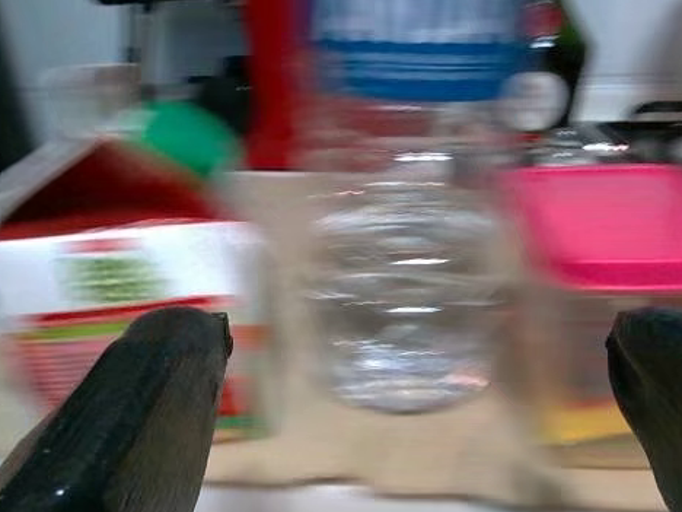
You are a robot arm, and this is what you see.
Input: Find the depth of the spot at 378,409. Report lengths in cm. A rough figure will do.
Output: Roughly 19 centimetres from the viewpoint.
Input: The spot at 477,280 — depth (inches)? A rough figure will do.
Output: 7 inches.
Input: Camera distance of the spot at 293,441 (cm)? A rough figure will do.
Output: That's 18 centimetres.
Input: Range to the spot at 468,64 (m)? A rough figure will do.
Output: The depth is 0.14 metres.
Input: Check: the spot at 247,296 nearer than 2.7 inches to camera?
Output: no
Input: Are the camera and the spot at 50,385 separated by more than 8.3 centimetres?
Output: yes
